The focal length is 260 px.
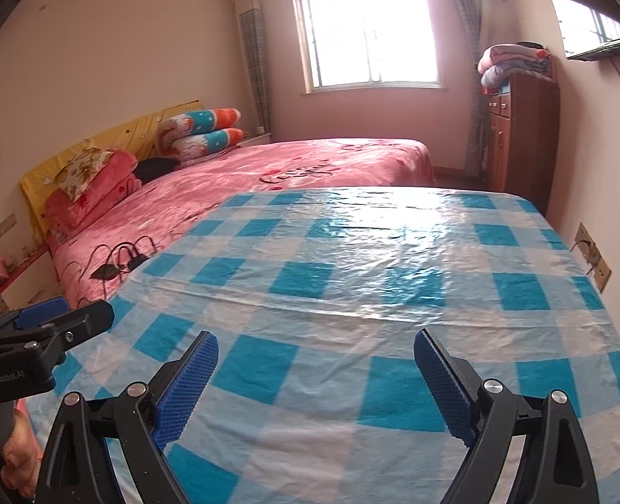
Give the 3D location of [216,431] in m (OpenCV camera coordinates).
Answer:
(-0.064, 0.120, 0.140)

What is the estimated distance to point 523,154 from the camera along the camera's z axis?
3.218 ft

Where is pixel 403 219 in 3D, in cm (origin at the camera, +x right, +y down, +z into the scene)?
(12.9, -4.6, 34.9)

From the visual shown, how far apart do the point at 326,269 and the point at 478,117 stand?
237.1 cm

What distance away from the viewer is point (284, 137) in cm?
290.4

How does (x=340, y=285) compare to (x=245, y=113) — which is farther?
(x=245, y=113)

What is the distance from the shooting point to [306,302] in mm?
241

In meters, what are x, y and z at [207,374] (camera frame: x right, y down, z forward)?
(-0.044, 0.052, 0.098)

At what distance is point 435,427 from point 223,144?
7.556ft

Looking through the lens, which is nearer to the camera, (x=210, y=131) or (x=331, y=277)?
(x=331, y=277)

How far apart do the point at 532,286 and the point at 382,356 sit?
6.99 inches

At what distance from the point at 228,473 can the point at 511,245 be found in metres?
0.362

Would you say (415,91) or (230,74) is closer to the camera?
(415,91)

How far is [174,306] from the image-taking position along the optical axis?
264mm

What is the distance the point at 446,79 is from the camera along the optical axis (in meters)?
1.766

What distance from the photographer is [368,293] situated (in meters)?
0.238

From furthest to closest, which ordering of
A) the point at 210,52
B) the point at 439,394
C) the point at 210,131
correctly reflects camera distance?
the point at 210,52
the point at 210,131
the point at 439,394

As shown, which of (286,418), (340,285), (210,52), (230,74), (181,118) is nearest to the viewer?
(286,418)

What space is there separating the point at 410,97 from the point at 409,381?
258.5 cm

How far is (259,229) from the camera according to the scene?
39.2 cm

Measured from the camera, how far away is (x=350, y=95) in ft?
7.596

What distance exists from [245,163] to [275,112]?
1.786 metres

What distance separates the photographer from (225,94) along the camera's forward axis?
250.1 cm
